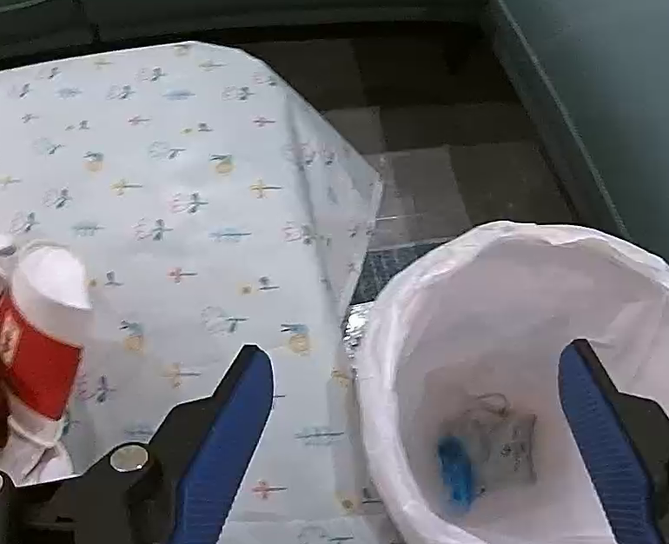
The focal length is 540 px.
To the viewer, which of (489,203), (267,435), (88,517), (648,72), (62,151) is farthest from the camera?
(489,203)

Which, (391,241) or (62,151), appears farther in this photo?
(391,241)

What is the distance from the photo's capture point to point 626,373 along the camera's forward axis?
375 millimetres

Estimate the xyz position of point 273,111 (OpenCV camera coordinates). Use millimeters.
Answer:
(-48, -120, 392)

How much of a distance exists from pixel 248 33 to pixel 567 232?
94.2 cm

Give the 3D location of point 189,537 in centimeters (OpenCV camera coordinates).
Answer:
(-2.5, 4.4, 7.9)

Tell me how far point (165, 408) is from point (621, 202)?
0.529m

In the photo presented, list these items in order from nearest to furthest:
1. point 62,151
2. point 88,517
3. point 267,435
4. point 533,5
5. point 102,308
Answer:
1. point 88,517
2. point 267,435
3. point 102,308
4. point 62,151
5. point 533,5

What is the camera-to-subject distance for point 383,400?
0.858ft

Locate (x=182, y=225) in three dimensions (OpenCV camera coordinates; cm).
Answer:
(-9.9, -2.8, 33.6)

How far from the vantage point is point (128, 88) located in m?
0.391

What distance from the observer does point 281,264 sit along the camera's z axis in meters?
0.329

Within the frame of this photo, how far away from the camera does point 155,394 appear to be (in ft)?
0.936

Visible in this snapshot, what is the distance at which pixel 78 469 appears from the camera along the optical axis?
0.851 feet

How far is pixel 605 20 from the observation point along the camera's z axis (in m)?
0.596

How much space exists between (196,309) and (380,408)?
0.406 feet

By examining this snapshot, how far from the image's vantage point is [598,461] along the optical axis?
3.70 inches

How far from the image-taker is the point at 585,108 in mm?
596

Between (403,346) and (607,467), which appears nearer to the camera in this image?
(607,467)

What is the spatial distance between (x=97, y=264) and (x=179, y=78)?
0.568 ft

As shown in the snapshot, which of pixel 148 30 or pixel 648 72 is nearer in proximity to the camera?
pixel 648 72

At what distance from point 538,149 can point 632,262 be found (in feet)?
2.458

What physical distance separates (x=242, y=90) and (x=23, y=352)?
26.3cm
